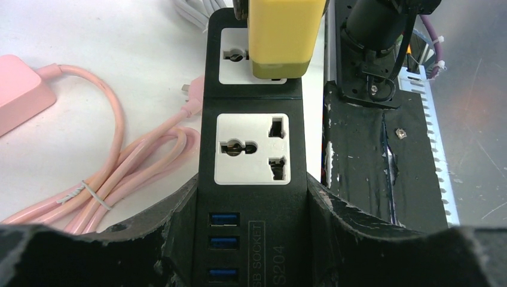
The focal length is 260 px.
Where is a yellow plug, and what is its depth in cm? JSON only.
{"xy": [284, 20], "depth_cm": 8.6}
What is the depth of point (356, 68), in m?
0.290
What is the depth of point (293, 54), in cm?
9.8
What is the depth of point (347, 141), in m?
0.257
